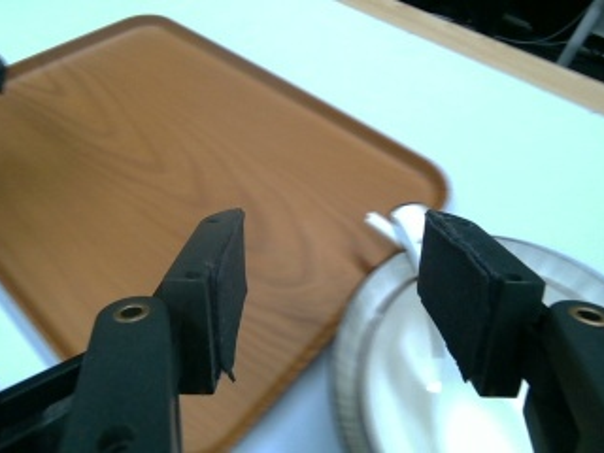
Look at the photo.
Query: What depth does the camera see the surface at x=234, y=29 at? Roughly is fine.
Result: about 44 centimeters
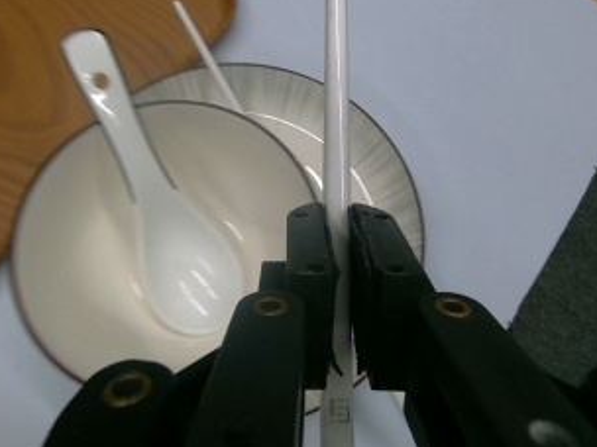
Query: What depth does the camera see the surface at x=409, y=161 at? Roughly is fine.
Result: about 26 centimeters
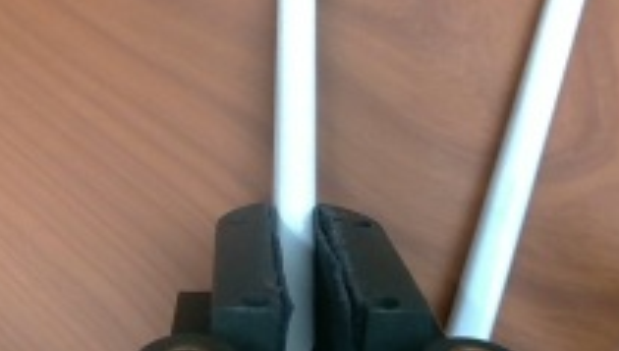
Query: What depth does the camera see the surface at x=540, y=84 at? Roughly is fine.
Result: about 12 centimeters
